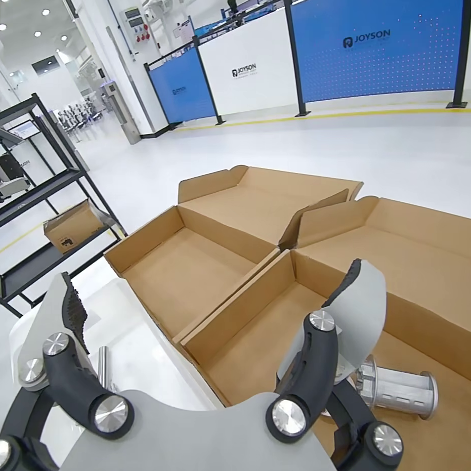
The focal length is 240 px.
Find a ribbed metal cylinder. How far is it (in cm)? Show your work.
Position in the image: (398, 389)
Opposite edges: (391, 409), (401, 371)
Size in the image = √((401 − 391)² + (409 − 371)²) = 39 px
Physical size ≈ 3.8 cm
Distance = focal length × physical size / size in the image = 240 × 3.8 / 39 = 23.4 cm
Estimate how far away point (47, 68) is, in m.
4.607
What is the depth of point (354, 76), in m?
2.096
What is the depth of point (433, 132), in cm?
155.6
